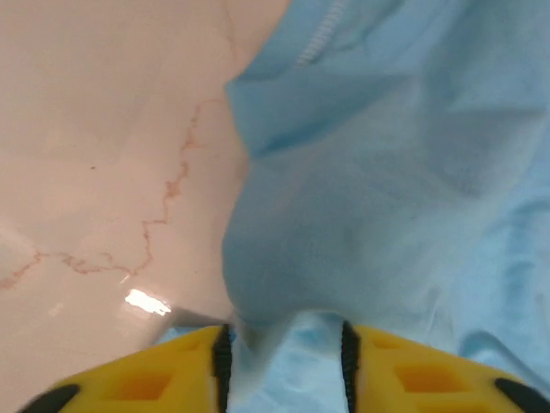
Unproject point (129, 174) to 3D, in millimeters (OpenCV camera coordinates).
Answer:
(-67, -15, 168)

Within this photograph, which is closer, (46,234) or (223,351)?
(223,351)

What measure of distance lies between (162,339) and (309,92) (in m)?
0.13

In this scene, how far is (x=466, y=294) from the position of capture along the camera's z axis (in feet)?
0.56

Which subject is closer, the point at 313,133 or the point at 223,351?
the point at 223,351

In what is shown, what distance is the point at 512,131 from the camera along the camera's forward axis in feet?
0.53

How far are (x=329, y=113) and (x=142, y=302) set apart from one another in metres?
0.12

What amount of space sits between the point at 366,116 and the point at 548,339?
0.14m

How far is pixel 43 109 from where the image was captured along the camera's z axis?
0.538 feet

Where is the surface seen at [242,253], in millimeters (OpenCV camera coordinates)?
(-15, 22, 168)

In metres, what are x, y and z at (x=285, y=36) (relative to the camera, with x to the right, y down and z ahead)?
(0.005, -0.075, 0.161)

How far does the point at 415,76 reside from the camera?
16.1cm

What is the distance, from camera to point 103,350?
17.5cm

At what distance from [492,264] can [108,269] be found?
0.18 m

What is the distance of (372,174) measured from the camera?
16.3cm

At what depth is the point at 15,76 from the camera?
16.2 centimetres

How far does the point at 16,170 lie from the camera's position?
166mm

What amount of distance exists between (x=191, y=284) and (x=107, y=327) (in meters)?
0.05

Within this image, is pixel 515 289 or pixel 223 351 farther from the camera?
pixel 515 289

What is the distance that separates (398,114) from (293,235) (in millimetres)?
71

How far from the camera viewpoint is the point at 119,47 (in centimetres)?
16.2
